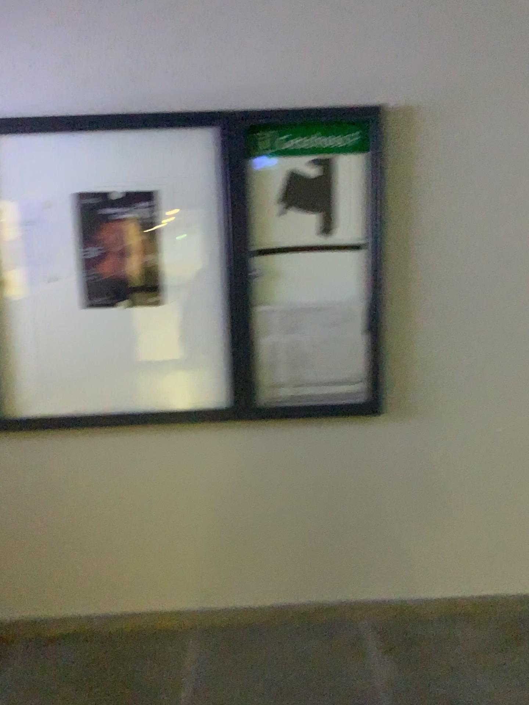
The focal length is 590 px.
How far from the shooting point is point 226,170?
6.95 feet

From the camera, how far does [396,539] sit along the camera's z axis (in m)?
2.38

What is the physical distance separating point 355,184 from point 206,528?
4.80 ft

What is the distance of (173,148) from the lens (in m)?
2.12

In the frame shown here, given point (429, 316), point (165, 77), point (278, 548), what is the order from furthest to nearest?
point (278, 548)
point (429, 316)
point (165, 77)

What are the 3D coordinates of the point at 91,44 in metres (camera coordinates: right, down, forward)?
(-0.61, -1.06, 2.06)

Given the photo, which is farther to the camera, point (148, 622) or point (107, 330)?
point (148, 622)

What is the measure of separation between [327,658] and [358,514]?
53cm

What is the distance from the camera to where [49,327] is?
221cm

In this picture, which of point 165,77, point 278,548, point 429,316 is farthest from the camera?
point 278,548

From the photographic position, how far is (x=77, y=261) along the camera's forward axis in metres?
2.18

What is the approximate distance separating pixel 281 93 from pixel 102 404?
1.34 meters

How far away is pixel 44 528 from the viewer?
2.35 meters

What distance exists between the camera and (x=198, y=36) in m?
2.05

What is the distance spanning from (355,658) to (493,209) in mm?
1728

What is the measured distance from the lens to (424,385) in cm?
228

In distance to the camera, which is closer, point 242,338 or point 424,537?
point 242,338

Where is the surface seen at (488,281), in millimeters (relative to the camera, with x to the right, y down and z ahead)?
(847, -241, 2211)

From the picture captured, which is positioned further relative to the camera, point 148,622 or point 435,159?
point 148,622

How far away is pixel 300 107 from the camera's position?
2088 millimetres

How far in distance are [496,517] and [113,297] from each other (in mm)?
1758

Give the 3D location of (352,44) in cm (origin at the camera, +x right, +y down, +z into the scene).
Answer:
(32, -106, 207)

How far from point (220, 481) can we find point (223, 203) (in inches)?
42.5
